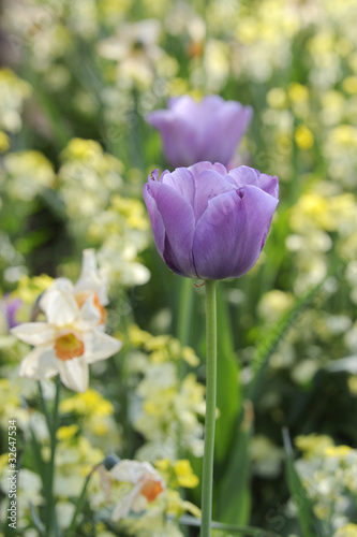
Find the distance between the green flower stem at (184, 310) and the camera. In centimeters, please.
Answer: 77.7 cm.
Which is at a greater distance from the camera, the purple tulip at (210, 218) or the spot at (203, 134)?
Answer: The spot at (203, 134).
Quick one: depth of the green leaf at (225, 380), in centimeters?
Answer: 80.1 cm.
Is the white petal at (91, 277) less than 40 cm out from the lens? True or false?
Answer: False.
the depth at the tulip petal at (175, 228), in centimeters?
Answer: 49.0 cm.
